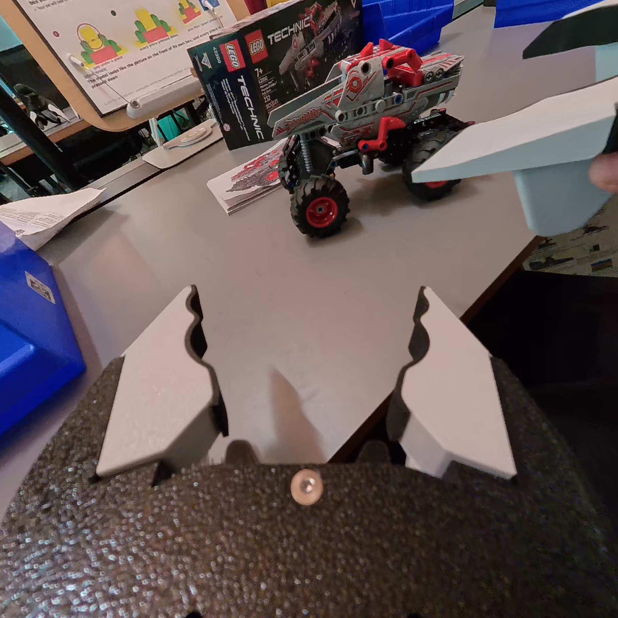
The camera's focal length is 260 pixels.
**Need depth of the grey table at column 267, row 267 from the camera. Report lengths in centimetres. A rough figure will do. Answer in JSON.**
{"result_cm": 26}

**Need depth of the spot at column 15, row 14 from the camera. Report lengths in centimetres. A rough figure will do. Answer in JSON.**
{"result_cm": 35}

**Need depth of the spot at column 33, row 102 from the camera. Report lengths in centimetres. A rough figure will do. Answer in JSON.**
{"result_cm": 121}

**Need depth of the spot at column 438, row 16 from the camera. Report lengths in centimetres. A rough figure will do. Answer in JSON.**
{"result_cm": 52}

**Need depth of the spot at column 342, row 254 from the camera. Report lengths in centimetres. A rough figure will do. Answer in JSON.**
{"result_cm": 24}

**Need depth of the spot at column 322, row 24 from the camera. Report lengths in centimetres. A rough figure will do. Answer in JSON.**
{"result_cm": 43}

